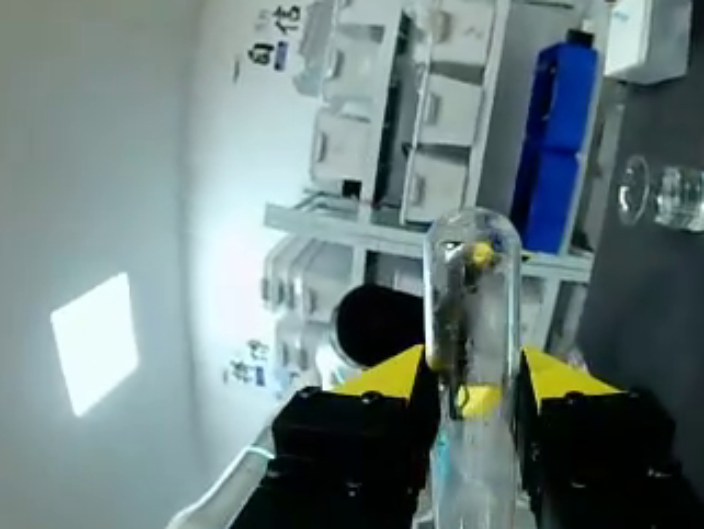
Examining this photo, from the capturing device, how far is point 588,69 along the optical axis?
1.441m

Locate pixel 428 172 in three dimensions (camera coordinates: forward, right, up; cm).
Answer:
(175.5, 29.5, 35.8)

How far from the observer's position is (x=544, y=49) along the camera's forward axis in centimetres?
180.7

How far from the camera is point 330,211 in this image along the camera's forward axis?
211.0 centimetres

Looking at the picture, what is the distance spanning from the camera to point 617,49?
456 millimetres

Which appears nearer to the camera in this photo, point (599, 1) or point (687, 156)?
point (687, 156)

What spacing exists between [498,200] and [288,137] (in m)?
1.188

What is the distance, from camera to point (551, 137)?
1.560m

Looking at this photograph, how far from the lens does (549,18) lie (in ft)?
6.245

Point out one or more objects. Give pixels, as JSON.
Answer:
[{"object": "test tube", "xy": [472, 271]}]

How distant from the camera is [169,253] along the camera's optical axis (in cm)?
278.5

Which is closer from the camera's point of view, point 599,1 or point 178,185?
point 599,1

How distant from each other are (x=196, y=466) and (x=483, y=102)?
3.449 meters

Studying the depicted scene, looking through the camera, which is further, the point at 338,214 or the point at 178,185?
the point at 178,185

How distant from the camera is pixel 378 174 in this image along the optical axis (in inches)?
78.76

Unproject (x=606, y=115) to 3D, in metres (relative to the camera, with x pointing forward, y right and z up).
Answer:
(1.817, 1.159, 0.676)

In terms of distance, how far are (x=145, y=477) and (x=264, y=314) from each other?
1493mm

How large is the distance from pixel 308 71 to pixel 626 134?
2.037m
